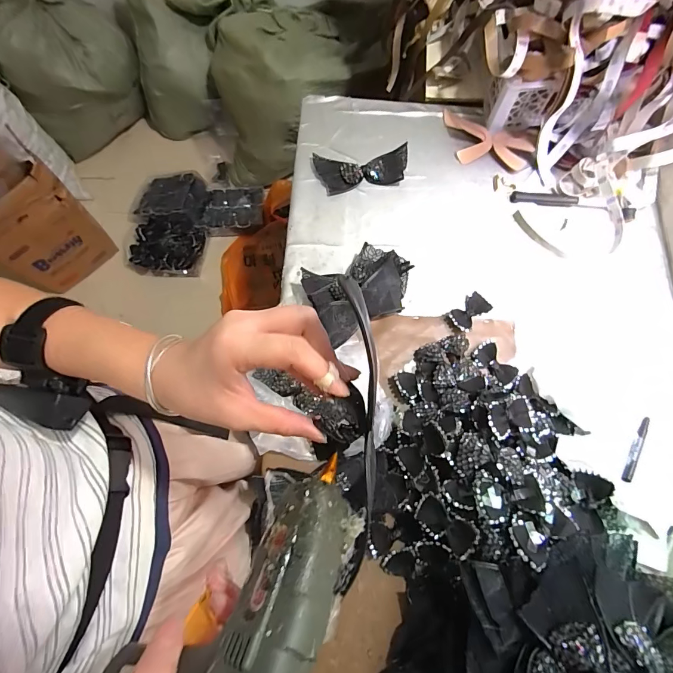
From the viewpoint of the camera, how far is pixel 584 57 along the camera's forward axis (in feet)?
2.253

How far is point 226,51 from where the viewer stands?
4.225ft

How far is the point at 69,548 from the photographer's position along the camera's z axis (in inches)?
11.00

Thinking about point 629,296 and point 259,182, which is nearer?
point 629,296

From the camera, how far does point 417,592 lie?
58.0cm

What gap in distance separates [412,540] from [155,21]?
1.876 m

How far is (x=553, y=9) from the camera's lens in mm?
663

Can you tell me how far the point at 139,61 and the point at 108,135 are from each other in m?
0.329

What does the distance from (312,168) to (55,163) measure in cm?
124.2

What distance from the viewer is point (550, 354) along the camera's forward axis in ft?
2.290

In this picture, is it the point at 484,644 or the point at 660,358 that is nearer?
the point at 484,644

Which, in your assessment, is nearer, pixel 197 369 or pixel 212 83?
pixel 197 369

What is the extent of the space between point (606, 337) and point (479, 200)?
1.228ft

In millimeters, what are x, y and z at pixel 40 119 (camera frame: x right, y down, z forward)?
(-1120, -820, 1384)

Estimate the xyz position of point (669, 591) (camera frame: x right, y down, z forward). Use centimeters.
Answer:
(49.9, 38.2, 54.8)

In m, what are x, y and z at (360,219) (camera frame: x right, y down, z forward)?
(0.050, -0.248, 0.778)

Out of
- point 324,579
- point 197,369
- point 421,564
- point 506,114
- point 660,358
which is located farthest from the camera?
point 506,114

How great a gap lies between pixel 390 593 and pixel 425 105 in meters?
0.996

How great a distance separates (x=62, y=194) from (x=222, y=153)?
0.660m

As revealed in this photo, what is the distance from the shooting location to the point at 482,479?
52.8cm

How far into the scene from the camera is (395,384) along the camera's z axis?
0.678 m

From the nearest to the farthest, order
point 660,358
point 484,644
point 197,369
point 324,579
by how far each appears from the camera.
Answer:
1. point 324,579
2. point 197,369
3. point 484,644
4. point 660,358

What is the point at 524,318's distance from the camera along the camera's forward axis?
71.9cm
